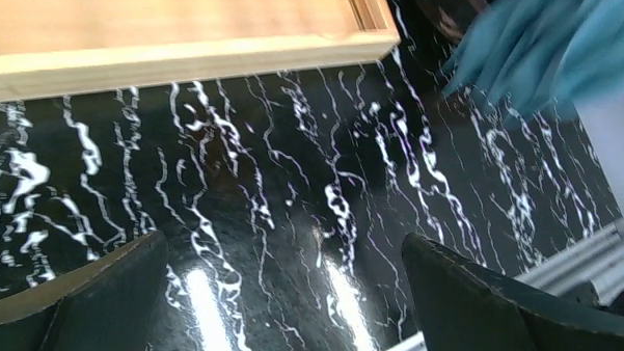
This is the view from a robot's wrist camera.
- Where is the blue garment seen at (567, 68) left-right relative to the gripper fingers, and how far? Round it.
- Looks like 23 centimeters to the right.
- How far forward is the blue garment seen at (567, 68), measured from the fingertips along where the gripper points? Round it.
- That'd be 21 centimeters.
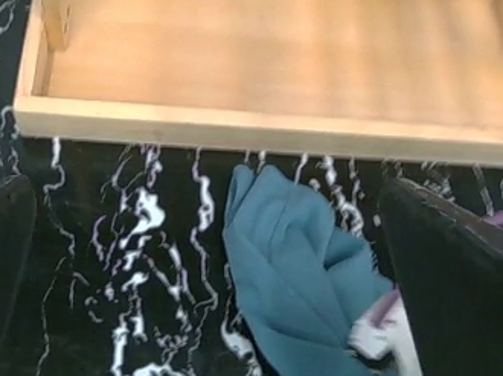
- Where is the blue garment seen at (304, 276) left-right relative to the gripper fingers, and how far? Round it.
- Looks like 7 centimeters to the right.
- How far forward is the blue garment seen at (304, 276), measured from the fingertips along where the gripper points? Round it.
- That'd be 14 centimeters.
